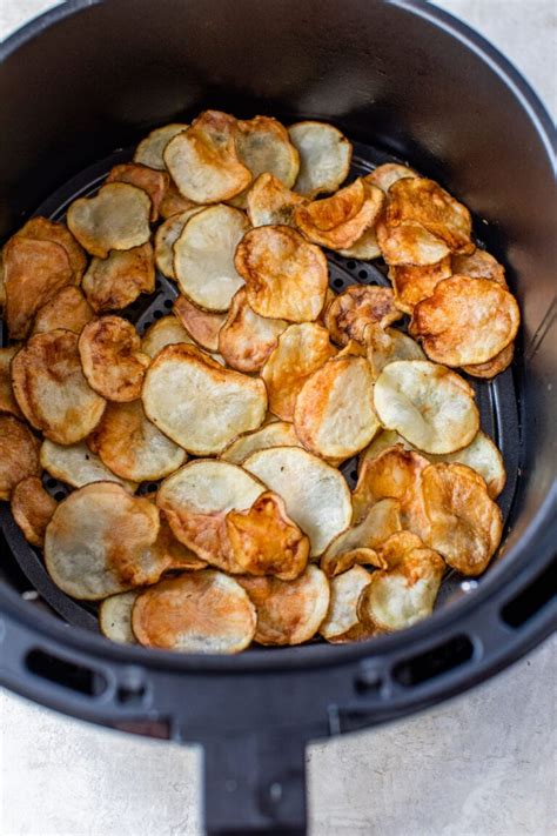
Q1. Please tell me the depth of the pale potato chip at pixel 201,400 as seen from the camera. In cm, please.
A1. Approximately 58.9cm

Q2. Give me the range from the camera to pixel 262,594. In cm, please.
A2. Approximately 56.6cm

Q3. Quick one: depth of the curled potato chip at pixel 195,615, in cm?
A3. Approximately 55.8cm

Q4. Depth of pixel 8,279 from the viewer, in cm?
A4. Approximately 60.5cm

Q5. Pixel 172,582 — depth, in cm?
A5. Approximately 56.5cm

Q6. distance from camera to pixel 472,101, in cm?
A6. Approximately 59.1cm

